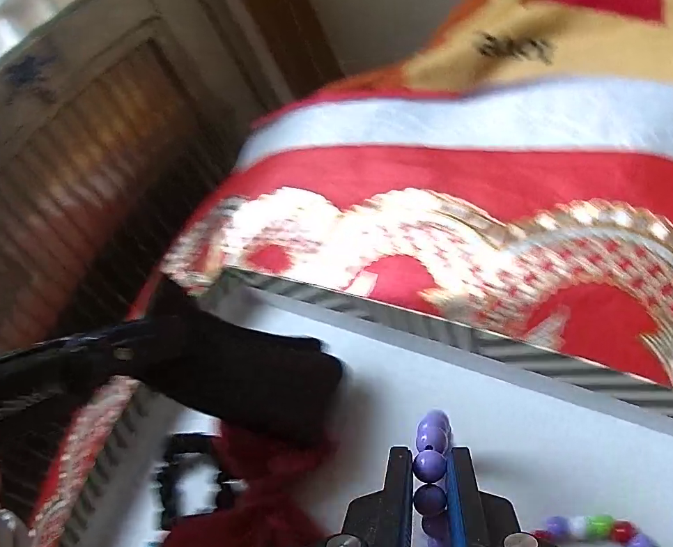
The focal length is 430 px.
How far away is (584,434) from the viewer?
0.480 feet

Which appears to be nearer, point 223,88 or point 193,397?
point 193,397

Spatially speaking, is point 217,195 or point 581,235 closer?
point 581,235

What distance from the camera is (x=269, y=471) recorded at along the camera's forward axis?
18.5 cm

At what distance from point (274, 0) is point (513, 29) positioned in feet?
1.429

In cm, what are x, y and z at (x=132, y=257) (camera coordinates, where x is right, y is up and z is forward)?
(-25.8, 2.9, 49.8)

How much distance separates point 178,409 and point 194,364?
0.095 metres

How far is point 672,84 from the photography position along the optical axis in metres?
0.167

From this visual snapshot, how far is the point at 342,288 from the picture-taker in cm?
24.8

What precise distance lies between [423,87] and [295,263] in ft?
0.490

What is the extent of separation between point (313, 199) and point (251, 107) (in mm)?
384

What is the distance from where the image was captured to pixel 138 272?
0.508 metres

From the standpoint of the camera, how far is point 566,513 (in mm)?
129

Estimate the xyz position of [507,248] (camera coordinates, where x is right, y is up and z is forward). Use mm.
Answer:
(83, 14, 200)

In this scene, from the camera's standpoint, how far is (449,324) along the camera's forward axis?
0.175 meters

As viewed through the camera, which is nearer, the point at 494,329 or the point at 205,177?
the point at 494,329

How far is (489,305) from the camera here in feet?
0.636

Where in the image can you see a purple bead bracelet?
[432, 465]
